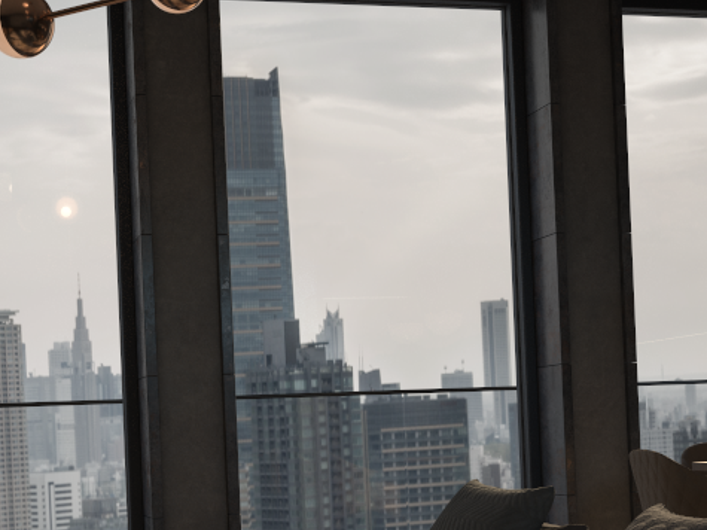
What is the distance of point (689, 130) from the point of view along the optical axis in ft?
22.2

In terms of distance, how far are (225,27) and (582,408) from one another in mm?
2388

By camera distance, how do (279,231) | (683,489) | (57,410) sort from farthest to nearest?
(279,231)
(57,410)
(683,489)

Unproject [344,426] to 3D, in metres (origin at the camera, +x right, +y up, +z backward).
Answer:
(-0.04, -0.74, -6.04)

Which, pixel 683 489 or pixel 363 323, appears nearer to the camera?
pixel 683 489

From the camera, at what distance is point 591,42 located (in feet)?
20.9

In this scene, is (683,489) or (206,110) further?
(206,110)

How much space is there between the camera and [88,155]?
586 cm

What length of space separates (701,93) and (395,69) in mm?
1604

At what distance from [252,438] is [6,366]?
114 cm

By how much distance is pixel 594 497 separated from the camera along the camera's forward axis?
6.07 m

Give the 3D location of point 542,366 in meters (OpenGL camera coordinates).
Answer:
(0.89, -0.49, -6.29)

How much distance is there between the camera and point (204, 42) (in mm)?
5805

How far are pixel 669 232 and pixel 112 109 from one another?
2.78m

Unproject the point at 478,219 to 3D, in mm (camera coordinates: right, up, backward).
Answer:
(589, 208, -6371)

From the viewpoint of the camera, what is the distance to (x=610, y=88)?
6363 mm

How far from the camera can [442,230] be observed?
6.31 metres

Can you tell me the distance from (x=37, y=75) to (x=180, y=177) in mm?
804

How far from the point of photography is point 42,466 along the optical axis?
18.4 feet

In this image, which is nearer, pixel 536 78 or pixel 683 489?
pixel 683 489

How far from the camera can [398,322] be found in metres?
6.19

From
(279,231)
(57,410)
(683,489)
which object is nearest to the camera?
(683,489)

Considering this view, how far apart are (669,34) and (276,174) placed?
2.15 metres
